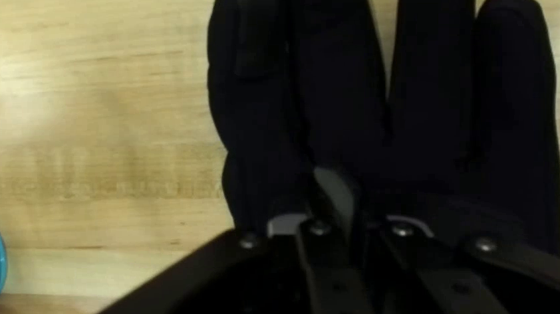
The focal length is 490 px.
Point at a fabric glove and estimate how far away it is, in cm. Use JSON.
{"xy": [433, 91], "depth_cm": 16.2}
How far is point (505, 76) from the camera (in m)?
0.157
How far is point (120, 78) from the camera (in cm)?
21.7
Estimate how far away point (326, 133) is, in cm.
17.6
